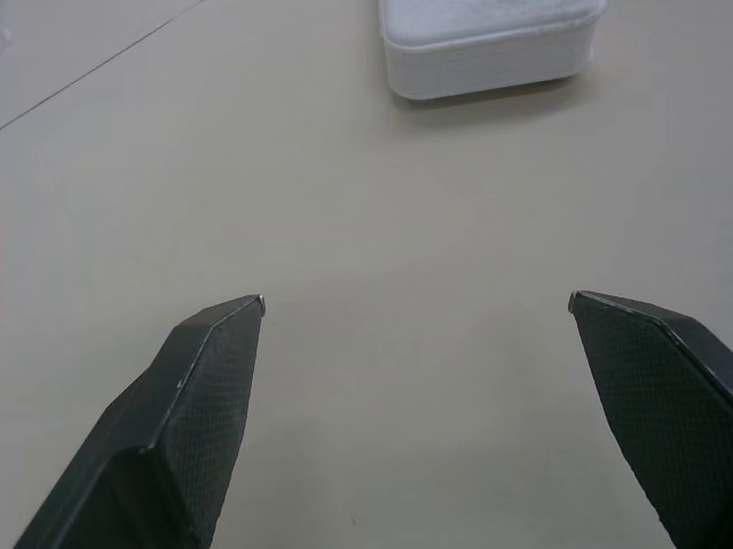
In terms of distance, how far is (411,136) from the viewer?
0.594 feet

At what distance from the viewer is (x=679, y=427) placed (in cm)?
6.7

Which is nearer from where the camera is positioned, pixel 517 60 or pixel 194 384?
pixel 194 384

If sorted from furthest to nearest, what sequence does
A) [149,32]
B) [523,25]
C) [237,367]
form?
[149,32]
[523,25]
[237,367]

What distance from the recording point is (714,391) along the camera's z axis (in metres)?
0.060

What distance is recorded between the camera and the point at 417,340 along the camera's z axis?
5.06 inches

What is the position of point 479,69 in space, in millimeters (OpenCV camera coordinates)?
(42, -77, 167)

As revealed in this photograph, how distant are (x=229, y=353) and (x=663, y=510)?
75mm

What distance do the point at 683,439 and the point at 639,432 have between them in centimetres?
1.1

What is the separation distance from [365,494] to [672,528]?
0.203 feet

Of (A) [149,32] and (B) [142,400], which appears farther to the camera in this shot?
(A) [149,32]

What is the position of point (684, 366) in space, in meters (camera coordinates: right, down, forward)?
(0.047, 0.013, 0.066)

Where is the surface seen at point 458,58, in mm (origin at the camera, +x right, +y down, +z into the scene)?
(34, -80, 164)

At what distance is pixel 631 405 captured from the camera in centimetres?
7.9

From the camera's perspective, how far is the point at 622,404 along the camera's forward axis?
0.269 ft

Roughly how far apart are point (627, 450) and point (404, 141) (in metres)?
0.135

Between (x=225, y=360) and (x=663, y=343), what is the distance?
71 millimetres

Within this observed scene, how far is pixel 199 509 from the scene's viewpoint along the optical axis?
64 mm

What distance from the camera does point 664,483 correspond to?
0.070 metres

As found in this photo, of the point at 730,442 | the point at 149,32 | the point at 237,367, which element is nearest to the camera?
the point at 730,442

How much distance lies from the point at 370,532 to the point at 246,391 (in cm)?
4.6

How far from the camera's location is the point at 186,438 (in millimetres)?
61

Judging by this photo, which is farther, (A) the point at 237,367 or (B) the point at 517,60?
(B) the point at 517,60
